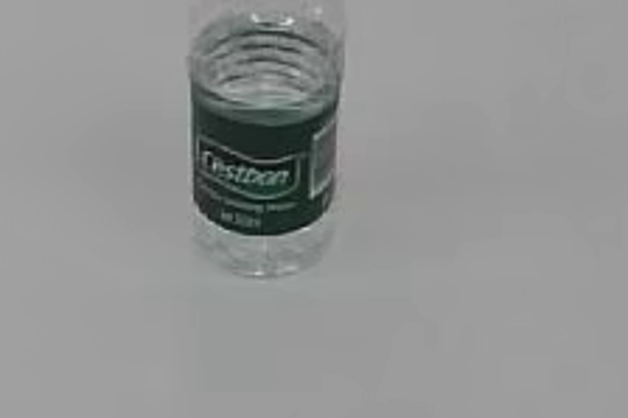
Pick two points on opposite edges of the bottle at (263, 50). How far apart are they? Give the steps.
True size ≈ 5.6 cm
Edges: (189, 50), (343, 50)
Apparent size = 343 - 189 = 154 px
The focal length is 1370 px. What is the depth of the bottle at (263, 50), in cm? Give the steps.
Distance from the camera = focal length · true size / apparent size = 1370 · 5.6 / 154 = 49.8 cm
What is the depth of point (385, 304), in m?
0.554
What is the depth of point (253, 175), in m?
0.520
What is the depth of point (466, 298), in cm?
55.9
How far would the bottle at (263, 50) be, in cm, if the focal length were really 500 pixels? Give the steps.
Distance from the camera = focal length · true size / apparent size = 500 · 5.6 / 154 = 18.2 cm
